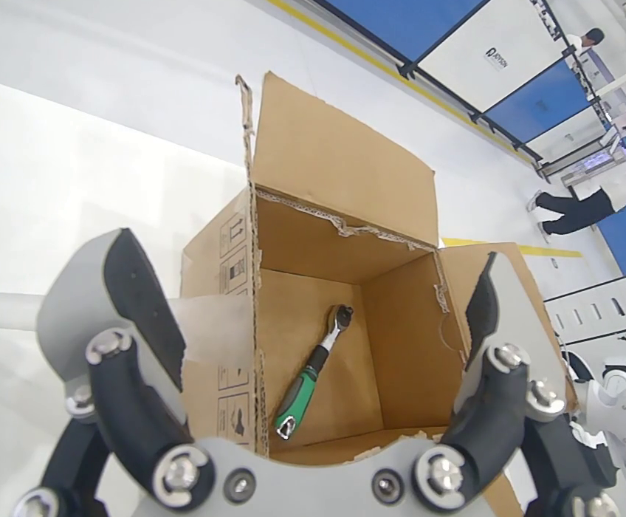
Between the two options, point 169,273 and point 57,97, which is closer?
point 169,273

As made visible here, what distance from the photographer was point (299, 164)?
14.08 inches

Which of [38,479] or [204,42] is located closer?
[38,479]

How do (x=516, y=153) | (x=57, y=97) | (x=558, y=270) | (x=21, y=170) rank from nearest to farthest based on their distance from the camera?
(x=21, y=170), (x=57, y=97), (x=558, y=270), (x=516, y=153)

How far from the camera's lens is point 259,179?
324mm

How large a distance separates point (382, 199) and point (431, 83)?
11.422 feet

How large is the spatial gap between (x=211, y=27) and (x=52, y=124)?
155.8 centimetres

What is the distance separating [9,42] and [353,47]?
219.0 cm

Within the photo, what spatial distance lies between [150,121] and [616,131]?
18.518ft

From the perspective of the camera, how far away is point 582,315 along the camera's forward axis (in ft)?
8.620

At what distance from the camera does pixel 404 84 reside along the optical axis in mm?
2922

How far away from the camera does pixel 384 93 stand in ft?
8.450

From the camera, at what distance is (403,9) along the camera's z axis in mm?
2409

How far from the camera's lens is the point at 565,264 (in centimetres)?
400.9

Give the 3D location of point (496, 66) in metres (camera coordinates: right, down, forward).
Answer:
(1.709, -1.786, 3.127)

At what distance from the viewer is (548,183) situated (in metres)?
5.052

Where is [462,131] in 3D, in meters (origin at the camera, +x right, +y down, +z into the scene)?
(1.492, -1.271, 3.429)

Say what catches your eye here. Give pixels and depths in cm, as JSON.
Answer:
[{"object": "wrench", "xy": [314, 368], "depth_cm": 45.7}]
